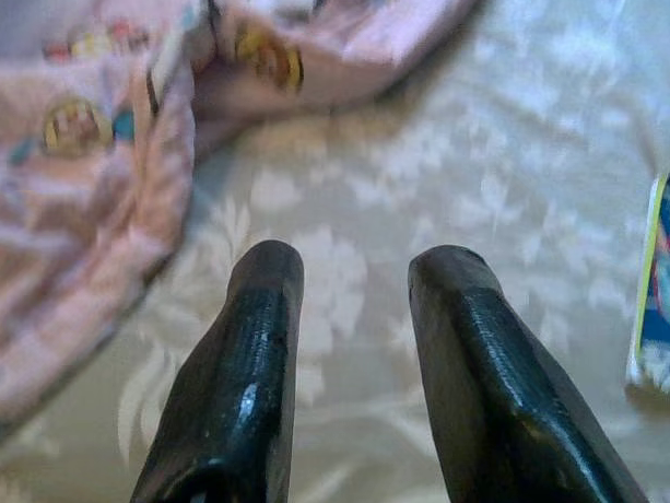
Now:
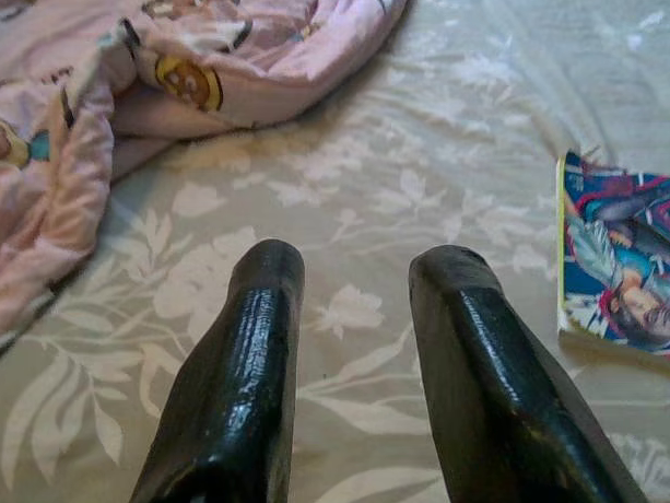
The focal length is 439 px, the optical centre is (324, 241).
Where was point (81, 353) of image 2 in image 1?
[175, 347]
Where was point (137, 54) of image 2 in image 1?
[217, 29]
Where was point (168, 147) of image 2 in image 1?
[246, 126]
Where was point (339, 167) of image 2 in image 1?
[417, 165]
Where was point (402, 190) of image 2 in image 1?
[482, 199]
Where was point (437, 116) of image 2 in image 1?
[527, 108]
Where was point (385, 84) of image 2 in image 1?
[472, 61]
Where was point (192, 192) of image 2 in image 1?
[270, 182]
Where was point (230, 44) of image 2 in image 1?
[309, 11]
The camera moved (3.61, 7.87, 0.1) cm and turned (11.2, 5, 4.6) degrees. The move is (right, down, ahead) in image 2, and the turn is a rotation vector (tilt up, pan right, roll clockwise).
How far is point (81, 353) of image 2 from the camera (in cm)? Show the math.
Same point in image 1: (175, 347)
Lens distortion: small
With the camera's turn undone = (175, 347) rotated by (-11.2, -5, -4.6) degrees = (131, 464)
Disparity in y = 464 − 353 = 111 px
Pixels from centre = 464 − 241 = 223 px
Depth = (focal length × move down − pixels from centre × move ahead) / disparity = (439 × 7.87 − 223 × 0.1) / 111 = (3454.93 − 22.3) / 111 = 3432.63 / 111 = 30.9 cm
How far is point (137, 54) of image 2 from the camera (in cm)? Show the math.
Same point in image 1: (217, 29)
Lens distortion: small
With the camera's turn undone = (217, 29) rotated by (-11.2, -5, -4.6) degrees = (172, 133)
Disparity in y = 133 − 54 = 79 px
Pixels from centre = 133 − 241 = -108 px
Depth = (focal length × move down − pixels from centre × move ahead) / disparity = (439 × 7.87 − (-108) × 0.1) / 79 = (3454.93 − (-10.8)) / 79 = 3465.73 / 79 = 43.9 cm
